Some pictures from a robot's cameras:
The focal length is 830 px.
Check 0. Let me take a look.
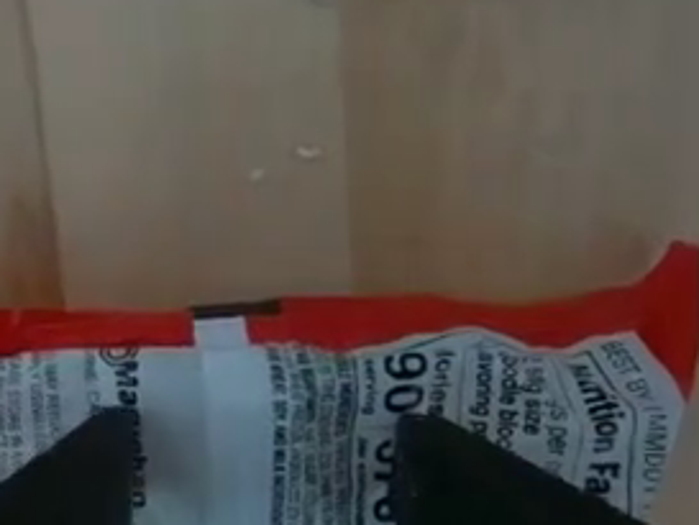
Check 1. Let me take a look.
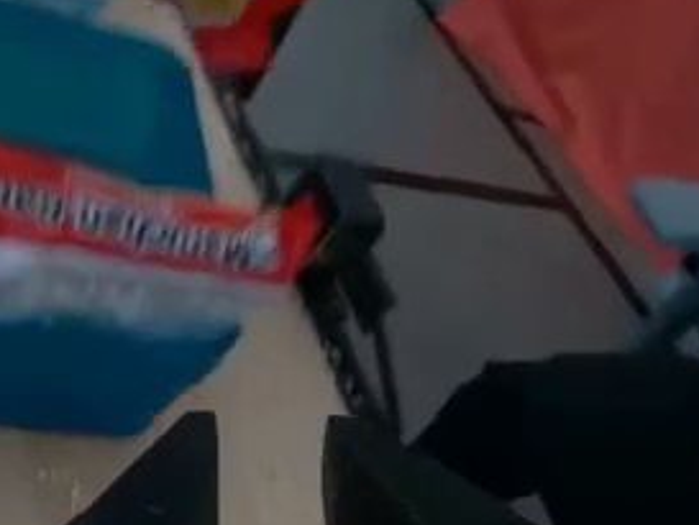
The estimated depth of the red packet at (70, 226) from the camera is 0.231 m.
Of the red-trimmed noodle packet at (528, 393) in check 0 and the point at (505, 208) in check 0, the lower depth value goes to the red-trimmed noodle packet at (528, 393) in check 0.
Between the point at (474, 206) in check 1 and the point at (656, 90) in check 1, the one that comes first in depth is the point at (474, 206) in check 1.
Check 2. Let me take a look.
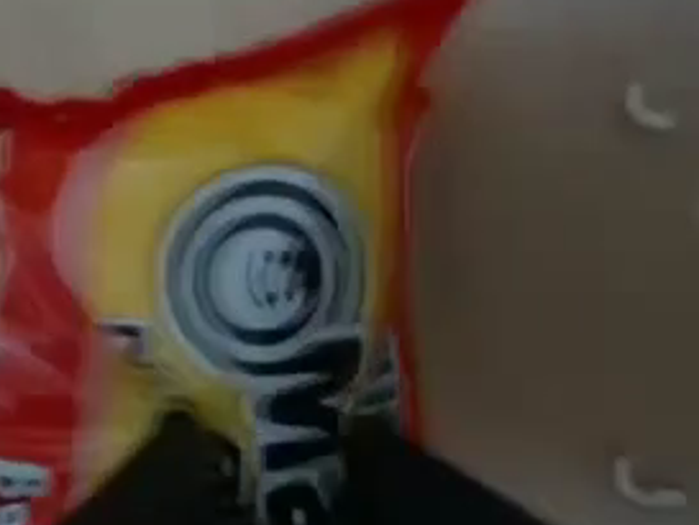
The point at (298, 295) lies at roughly 0.087 m from the camera.
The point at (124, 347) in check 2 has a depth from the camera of 0.089 m.
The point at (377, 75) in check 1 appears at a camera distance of 2.710 m.
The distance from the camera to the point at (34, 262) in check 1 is 0.229 m.
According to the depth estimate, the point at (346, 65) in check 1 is 2.651 m from the camera.
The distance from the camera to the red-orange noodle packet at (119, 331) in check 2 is 0.089 m.
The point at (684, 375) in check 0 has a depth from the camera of 0.122 m.
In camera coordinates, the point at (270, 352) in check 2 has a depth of 0.087 m.
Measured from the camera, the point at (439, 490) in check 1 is 0.082 m away.
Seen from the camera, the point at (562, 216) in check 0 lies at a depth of 0.135 m.
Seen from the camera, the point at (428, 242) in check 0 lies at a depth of 0.133 m.
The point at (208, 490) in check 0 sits 0.105 m from the camera.
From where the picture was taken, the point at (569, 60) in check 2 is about 0.114 m away.
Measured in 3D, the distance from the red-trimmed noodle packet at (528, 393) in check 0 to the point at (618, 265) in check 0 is 0.035 m.
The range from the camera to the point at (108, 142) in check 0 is 0.125 m.
